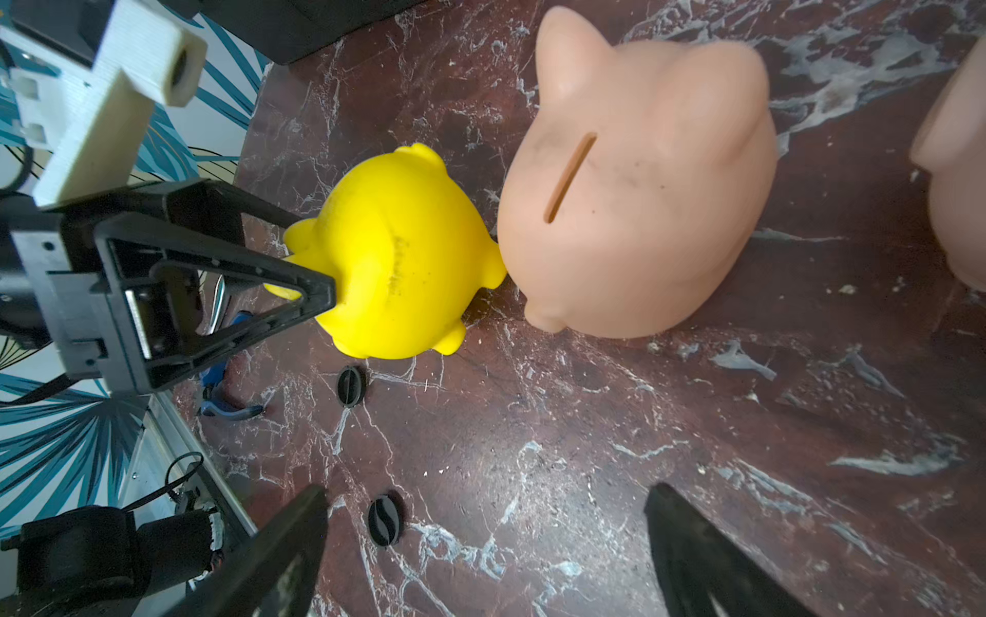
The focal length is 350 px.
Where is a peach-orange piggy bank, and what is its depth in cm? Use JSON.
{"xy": [642, 174], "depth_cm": 11.3}
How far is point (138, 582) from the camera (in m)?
0.313
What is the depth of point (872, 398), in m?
0.147
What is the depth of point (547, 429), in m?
0.218
